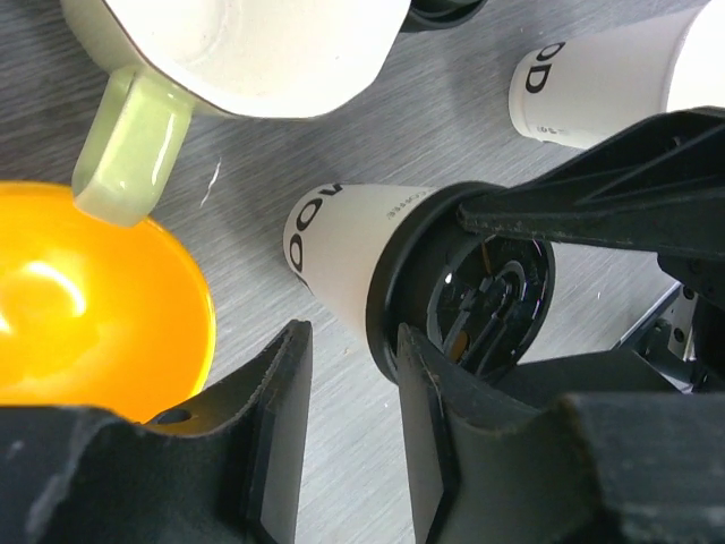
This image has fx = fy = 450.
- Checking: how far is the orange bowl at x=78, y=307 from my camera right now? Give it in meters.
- 0.176 m
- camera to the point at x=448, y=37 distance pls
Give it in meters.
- 0.269 m
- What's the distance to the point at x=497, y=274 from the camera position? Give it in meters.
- 0.161 m
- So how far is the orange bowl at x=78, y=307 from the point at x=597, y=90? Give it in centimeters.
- 29.1 cm
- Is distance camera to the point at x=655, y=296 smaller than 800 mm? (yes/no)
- yes
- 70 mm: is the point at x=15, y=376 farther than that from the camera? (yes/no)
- yes
